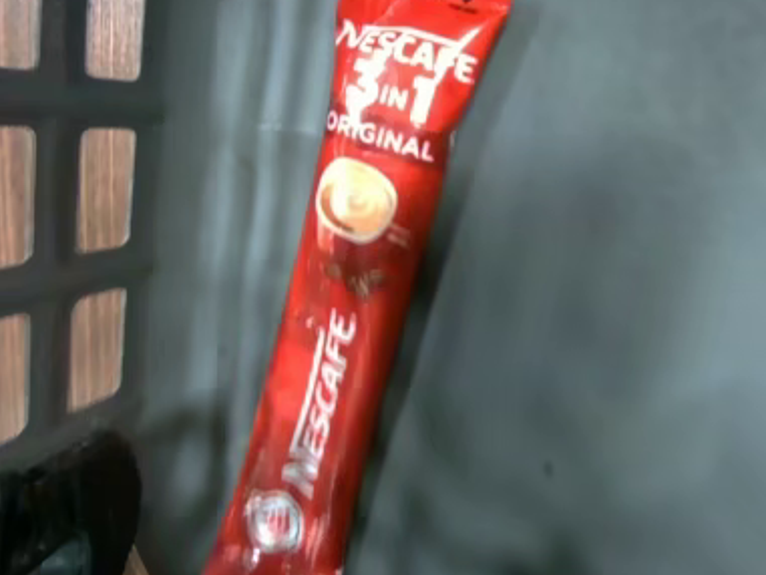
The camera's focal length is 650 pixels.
(1) In this picture, the small red-and-white packet is left of the gripper or right?
Solution: Left.
(2) How far does the hand have to reach forward to get level with the small red-and-white packet?
Solution: Approx. 7.3 centimeters.
(3) From what the wrist cam shows, up or down to be dead-on the small red-and-white packet?
Solution: Up.
